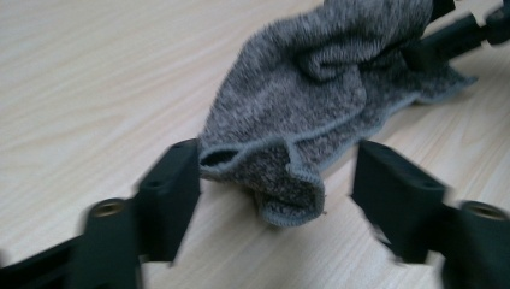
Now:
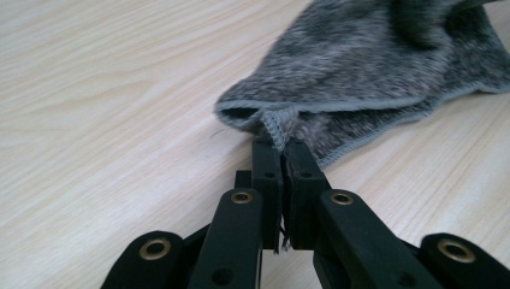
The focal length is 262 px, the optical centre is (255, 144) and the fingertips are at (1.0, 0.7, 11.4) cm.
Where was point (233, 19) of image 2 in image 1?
[202, 53]
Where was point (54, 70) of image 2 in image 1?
[30, 107]
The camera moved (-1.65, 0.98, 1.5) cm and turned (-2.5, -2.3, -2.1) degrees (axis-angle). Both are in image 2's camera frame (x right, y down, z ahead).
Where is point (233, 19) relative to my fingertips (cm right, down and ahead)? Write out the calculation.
In image 1: (202, 53)
Lens distortion: small
With the camera's turn undone = (202, 53) rotated by (2.5, 2.3, 2.1) degrees = (216, 39)
Parallax in y = 39 - 19 = 20 px
Pixels from centre = 39 - 144 = -105 px
Depth = (focal length × move down - pixels from centre × move ahead) / parallax = (262 × 0.98 - (-105) × 1.5) / 20 = (256.76 - (-157.5)) / 20 = 414.26 / 20 = 20.7 cm
Right of the camera = (x - centre x) × depth / focal length = (233 - 255) × 20.7 / 262 = -1.7 cm
Down from the camera = (y - centre y) × depth / focal length = (19 - 144) × 20.7 / 262 = -9.9 cm
From the fingertips = (right, down, depth) - fingertips = (-1.7, -9.9, 20.7) - (1.0, 0.7, 11.4) = (-2.7, -10.6, 9.3) cm
Between the fingers? no
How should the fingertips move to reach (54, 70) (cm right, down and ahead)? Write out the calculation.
In image 1: (30, 107)
Lens distortion: small
With the camera's turn undone = (30, 107) rotated by (2.5, 2.3, 2.1) degrees = (48, 89)
Parallax in y = 89 - 70 = 19 px
Pixels from centre = 89 - 144 = -55 px
Depth = (focal length × move down - pixels from centre × move ahead) / parallax = (262 × 0.98 - (-55) × 1.5) / 19 = (256.76 - (-82.5)) / 19 = 339.26 / 19 = 17.9 cm
Right of the camera ≈ -13.9 cm
Down from the camera ≈ -5.1 cm
From the fingertips = (right, down, depth) - fingertips = (-13.9, -5.1, 17.9) - (1.0, 0.7, 11.4) = (-14.9, -5.8, 6.5) cm
Between the fingers? no
